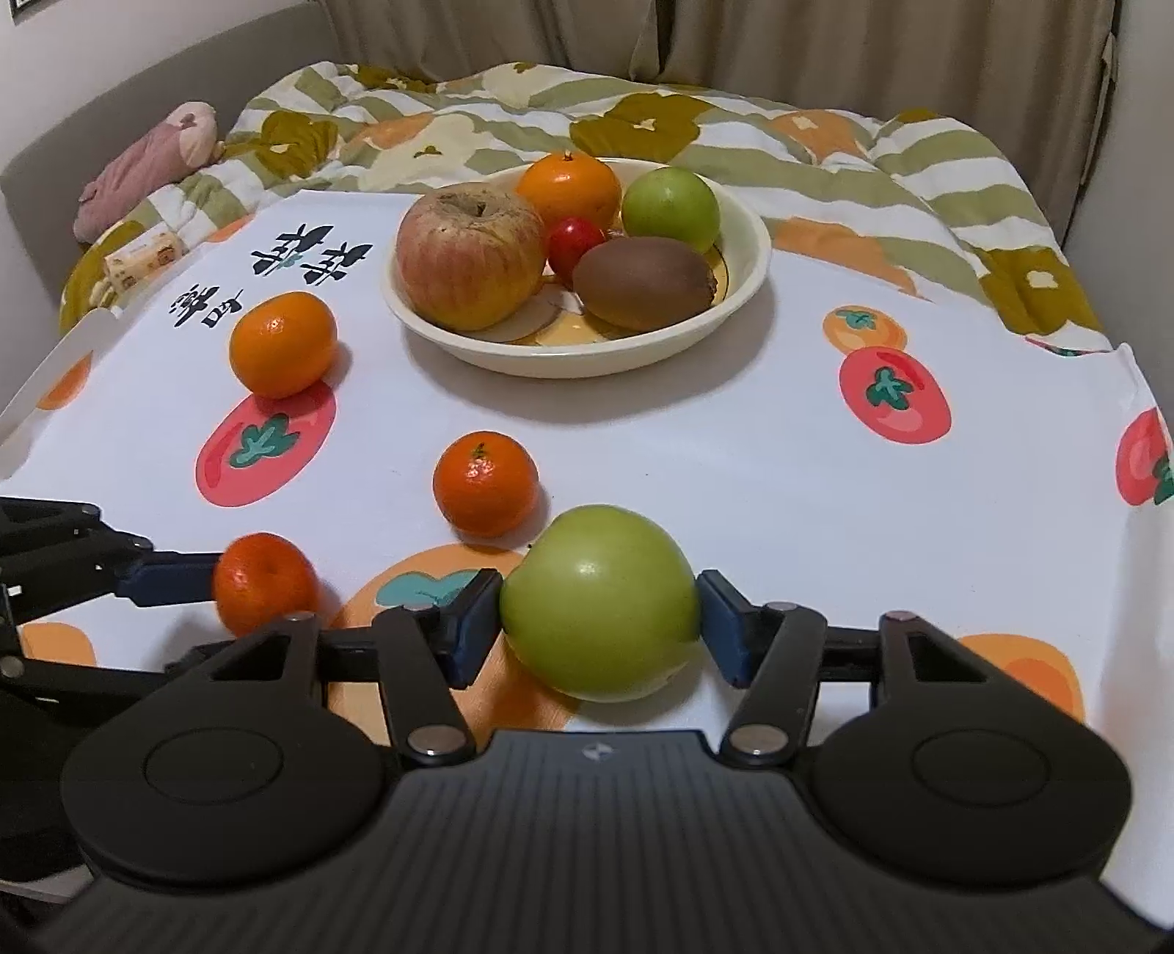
- the green apple seen at [601, 614] - width: 5 cm
- the green apple seen at [601, 614] ↔ the pink soft toy seen at [181, 144] distance: 127 cm
